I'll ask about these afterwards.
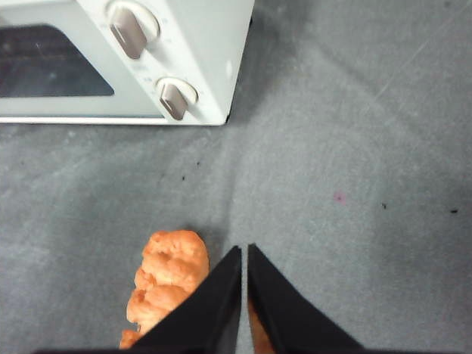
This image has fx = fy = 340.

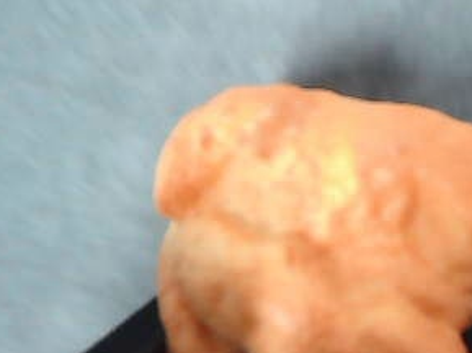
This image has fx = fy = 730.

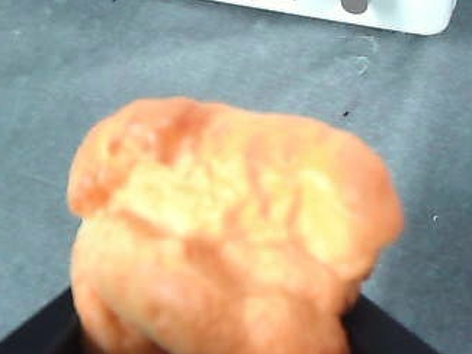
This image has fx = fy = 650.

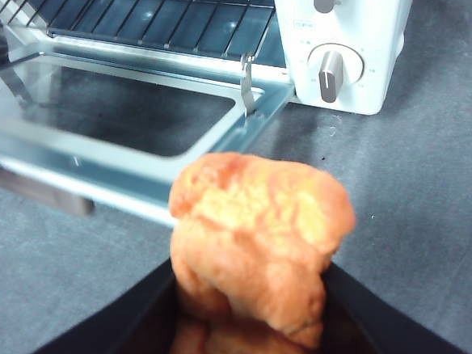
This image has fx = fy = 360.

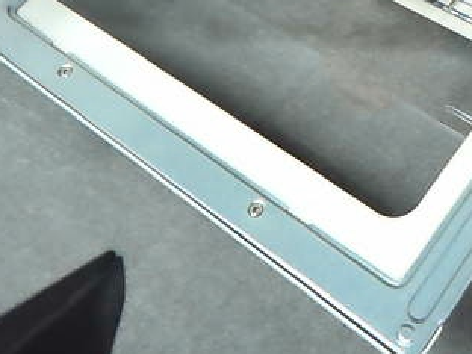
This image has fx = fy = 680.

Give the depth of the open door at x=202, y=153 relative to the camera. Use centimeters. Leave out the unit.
28.1

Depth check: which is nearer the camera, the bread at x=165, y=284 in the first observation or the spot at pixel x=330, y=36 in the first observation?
bread at x=165, y=284 in the first observation

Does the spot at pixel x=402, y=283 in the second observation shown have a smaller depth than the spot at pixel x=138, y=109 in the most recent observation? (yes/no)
Yes

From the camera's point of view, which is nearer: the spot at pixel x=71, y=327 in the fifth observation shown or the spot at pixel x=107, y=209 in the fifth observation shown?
spot at pixel x=71, y=327 in the fifth observation shown

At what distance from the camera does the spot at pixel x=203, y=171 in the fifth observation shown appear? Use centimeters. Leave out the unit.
27.7

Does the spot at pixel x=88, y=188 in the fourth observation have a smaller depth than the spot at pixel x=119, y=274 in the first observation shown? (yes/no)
Yes

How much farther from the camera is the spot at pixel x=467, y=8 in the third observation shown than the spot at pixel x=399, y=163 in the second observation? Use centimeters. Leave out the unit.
22.0

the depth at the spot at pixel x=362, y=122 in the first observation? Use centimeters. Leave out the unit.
33.0

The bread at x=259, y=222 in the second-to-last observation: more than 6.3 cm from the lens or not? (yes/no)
Yes

